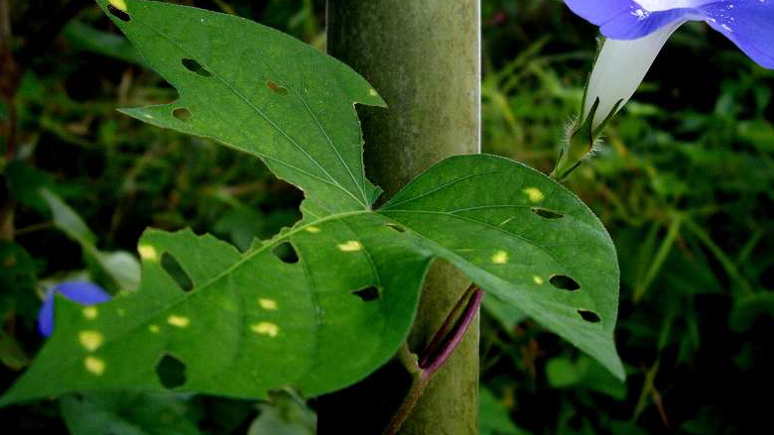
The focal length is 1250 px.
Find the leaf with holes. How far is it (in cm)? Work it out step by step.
Location: (320, 258)
Opposite edges: (61, 298), (609, 238)
Size in the image = √((609 - 61)² + (298 - 238)²) = 551 px
True size ≈ 11.7 cm
Distance = focal length · true size / size in the image = 1250 · 11.7 / 551 = 26.5 cm
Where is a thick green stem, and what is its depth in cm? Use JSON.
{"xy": [409, 63], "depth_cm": 31.2}
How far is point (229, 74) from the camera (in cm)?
30.5
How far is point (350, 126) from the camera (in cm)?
30.6
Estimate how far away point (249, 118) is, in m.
0.303
